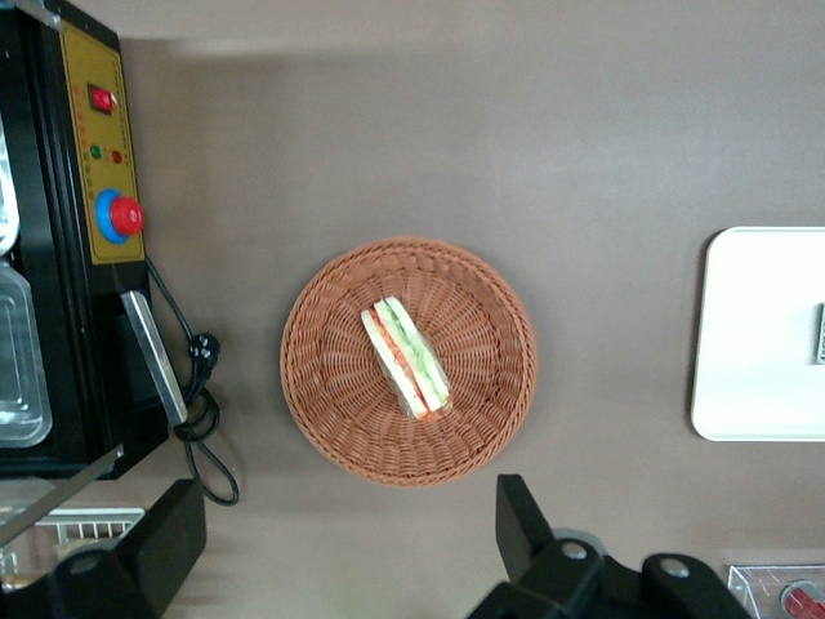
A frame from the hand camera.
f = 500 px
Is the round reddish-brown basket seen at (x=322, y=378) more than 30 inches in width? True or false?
False
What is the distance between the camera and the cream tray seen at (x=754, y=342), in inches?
Roughly 24.1 inches
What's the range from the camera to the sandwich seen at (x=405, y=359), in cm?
Roughly 54.3 centimetres
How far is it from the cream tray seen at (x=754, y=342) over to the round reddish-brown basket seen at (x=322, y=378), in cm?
Roughly 53.5 centimetres
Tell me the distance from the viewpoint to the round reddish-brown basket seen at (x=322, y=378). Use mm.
Roughly 618 millimetres
